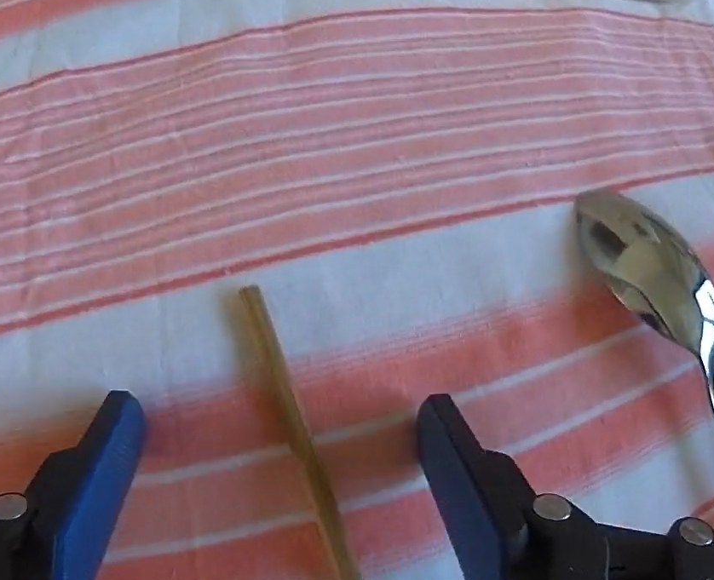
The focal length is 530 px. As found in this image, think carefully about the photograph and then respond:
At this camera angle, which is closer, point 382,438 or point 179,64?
point 382,438

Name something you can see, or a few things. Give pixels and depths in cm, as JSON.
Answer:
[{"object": "single wooden chopstick", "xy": [323, 513], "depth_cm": 11.4}]

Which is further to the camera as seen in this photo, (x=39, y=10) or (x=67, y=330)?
(x=39, y=10)

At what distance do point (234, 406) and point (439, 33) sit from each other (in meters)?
0.139

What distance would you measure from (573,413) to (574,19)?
0.157m

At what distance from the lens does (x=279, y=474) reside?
0.377 feet

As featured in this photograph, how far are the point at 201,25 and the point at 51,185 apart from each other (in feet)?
0.237

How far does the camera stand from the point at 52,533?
0.065 m

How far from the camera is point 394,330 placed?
0.429 ft

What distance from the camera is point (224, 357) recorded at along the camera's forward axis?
0.121 meters

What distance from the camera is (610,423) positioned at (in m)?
0.133

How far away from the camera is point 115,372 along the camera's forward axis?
11.5cm

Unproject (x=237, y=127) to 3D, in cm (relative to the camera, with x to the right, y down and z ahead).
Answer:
(-3.3, -4.6, 14.1)

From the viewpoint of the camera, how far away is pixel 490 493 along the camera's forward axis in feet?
0.274

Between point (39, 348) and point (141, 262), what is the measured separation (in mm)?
34

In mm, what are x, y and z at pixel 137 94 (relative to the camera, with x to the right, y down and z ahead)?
(-64, -59, 140)

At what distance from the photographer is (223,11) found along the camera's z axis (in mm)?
155
